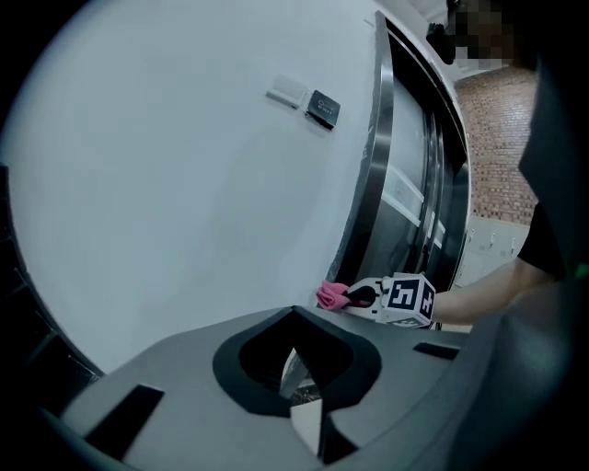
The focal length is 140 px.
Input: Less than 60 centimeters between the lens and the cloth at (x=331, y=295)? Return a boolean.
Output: True
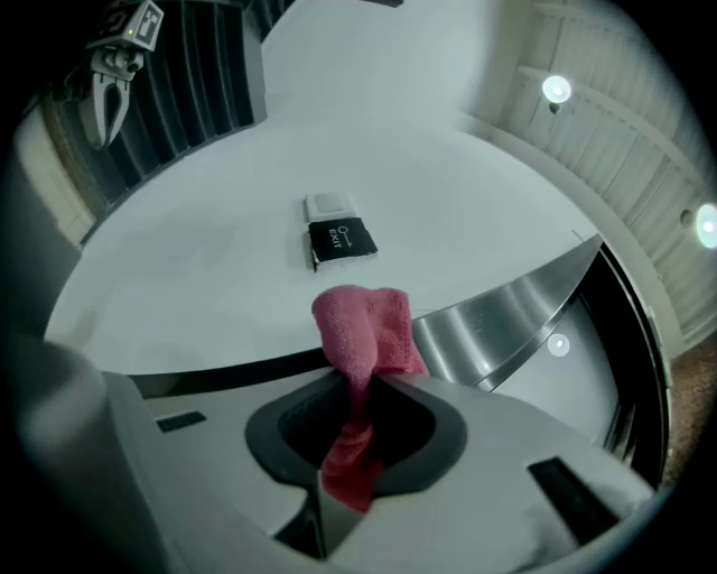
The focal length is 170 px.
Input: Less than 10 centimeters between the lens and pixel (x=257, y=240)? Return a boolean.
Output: False
